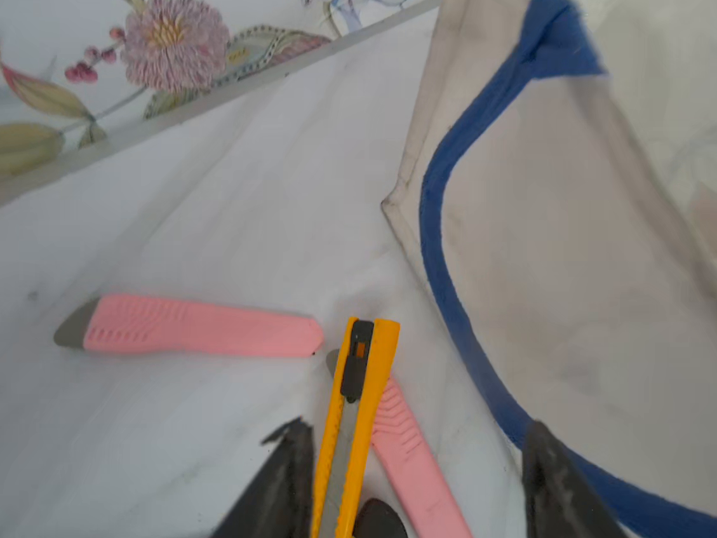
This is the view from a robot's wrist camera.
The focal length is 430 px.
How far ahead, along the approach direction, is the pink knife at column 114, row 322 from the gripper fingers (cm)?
About 14.4 centimeters.
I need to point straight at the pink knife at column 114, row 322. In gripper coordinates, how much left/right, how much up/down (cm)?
Left by 18.9 centimeters, down by 9.2 centimeters.
